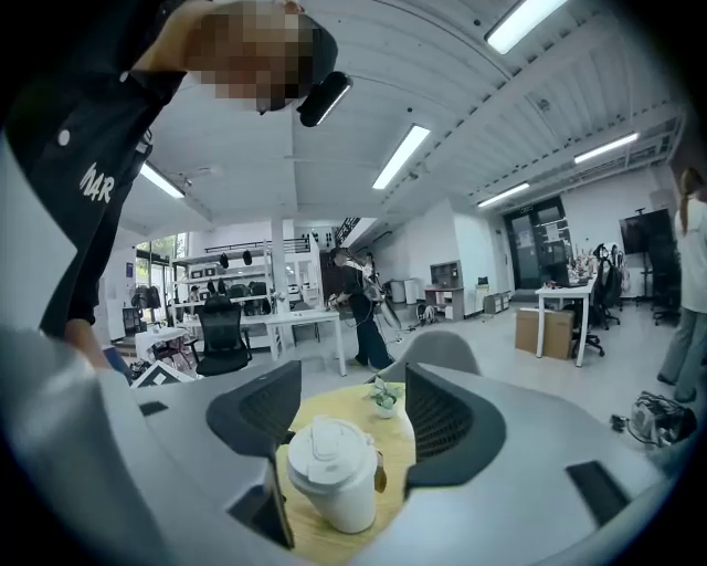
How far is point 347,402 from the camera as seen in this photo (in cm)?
42.5

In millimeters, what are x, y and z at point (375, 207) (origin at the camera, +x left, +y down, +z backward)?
(-593, -1825, -3922)

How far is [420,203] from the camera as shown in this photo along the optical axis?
3936 mm

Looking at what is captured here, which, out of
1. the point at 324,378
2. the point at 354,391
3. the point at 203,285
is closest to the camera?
the point at 354,391

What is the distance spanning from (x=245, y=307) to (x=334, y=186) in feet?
9.968

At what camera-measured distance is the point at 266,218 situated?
11.000ft

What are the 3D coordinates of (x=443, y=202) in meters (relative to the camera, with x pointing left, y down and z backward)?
(-2.228, -1.878, -3.509)

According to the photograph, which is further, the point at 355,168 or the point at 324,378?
the point at 355,168

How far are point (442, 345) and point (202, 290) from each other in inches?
151.23

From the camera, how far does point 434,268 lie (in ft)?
13.159

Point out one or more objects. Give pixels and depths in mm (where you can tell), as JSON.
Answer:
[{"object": "grey chair", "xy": [443, 353], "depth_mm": 693}, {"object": "lid", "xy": [327, 451]}]

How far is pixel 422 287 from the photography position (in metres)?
4.544

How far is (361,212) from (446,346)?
12.314 ft

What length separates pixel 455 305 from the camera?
325.7cm

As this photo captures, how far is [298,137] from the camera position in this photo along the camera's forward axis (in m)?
1.677

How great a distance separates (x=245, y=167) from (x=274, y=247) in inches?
66.55

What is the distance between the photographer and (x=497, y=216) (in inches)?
154.90
